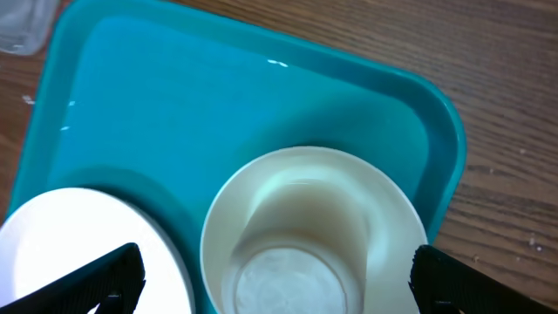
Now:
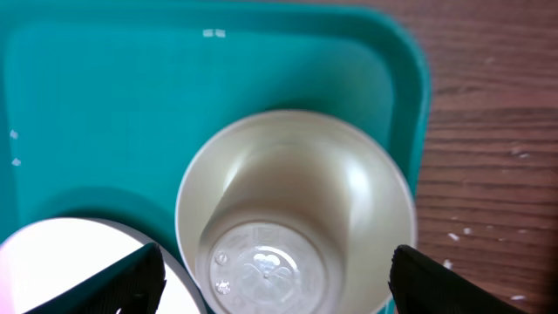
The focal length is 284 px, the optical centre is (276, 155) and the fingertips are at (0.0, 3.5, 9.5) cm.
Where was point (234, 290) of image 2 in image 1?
[254, 305]
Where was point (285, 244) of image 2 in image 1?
[308, 270]
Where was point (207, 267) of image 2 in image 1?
[237, 279]
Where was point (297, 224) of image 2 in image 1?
[320, 252]
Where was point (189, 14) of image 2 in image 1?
[257, 41]
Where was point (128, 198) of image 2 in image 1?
[152, 186]
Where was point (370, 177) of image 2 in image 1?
[390, 225]
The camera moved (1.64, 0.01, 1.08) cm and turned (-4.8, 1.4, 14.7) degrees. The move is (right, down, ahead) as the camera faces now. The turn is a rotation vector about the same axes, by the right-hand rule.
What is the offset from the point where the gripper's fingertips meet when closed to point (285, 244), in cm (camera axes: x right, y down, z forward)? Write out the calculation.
Match in image 1: (308, 270)
Lens distortion: small
With the camera's turn undone = (308, 270) rotated by (4.8, -1.4, -14.7) degrees = (325, 233)
Shift in x = 325 − 285 = 40 px
Pixels from centre = 325 − 276 = 49 px
Depth = (focal length × move right − pixels from centre × move ahead) / shift = (284 × 1.64 − 49 × 1.08) / 40 = (465.76 − 52.92) / 40 = 412.84 / 40 = 10.3 cm
Right of the camera = (x − centre x) × depth / focal length = (285 − 276) × 10.3 / 284 = 0.3 cm
Down from the camera = (y − centre y) × depth / focal length = (244 − 155) × 10.3 / 284 = 3.2 cm
From the fingertips = (right, down, depth) − fingertips = (0.3, 3.2, 10.3) − (0.0, 3.5, 9.5) = (0.3, -0.3, 0.8) cm
Would the fingertips close on that exact spot? maybe
